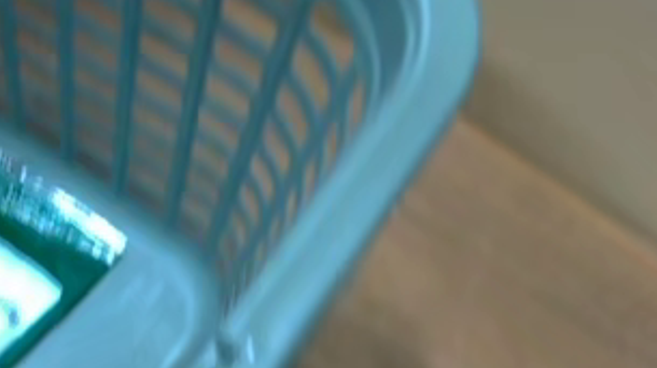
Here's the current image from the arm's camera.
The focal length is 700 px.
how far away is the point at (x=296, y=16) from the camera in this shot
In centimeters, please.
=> 24.7 cm.
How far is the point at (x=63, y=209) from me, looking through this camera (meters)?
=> 0.393 m.
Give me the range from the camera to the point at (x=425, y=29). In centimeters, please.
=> 18.9 cm.
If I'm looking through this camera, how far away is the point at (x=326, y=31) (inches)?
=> 9.5 in.
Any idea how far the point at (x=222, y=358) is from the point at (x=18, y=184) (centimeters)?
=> 30.6 cm.
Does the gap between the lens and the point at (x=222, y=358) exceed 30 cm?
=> Nope.
